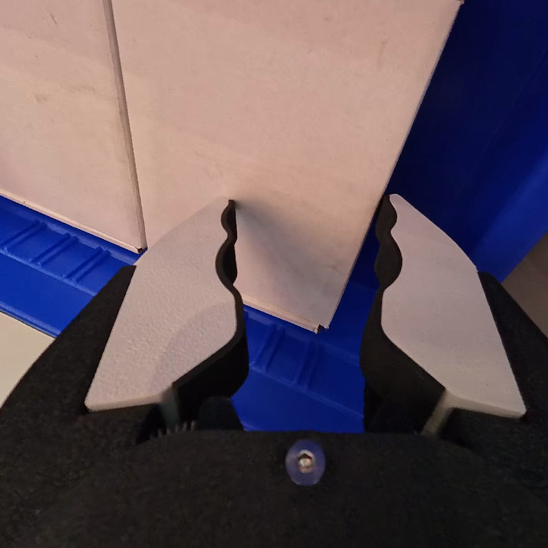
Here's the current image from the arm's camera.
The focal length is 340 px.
The spot at x=394, y=493 appears at a camera distance of 50mm.
The spot at x=539, y=285 lies at roughly 170mm from the camera.
The spot at x=272, y=158 sits 119mm from the camera.
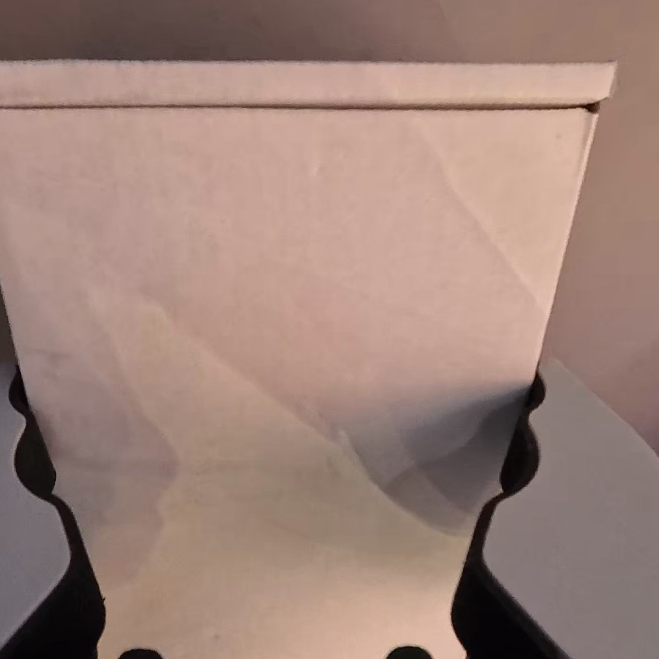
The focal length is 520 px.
The spot at x=41, y=64 appears at a camera distance of 81mm.
The spot at x=652, y=354 lies at roughly 181mm from the camera.
The spot at x=398, y=540 sits 126mm from the camera.
